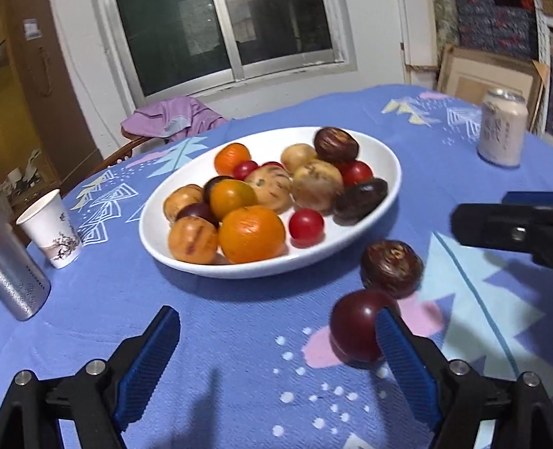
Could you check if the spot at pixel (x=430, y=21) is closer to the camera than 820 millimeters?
No
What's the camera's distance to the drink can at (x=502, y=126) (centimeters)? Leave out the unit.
23.6
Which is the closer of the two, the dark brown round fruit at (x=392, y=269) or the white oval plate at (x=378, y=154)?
dark brown round fruit
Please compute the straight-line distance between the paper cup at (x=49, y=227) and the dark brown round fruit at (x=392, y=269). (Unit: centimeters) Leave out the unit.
35.8
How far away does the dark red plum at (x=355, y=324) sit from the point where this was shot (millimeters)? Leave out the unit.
129
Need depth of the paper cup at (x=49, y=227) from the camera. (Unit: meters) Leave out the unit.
0.259
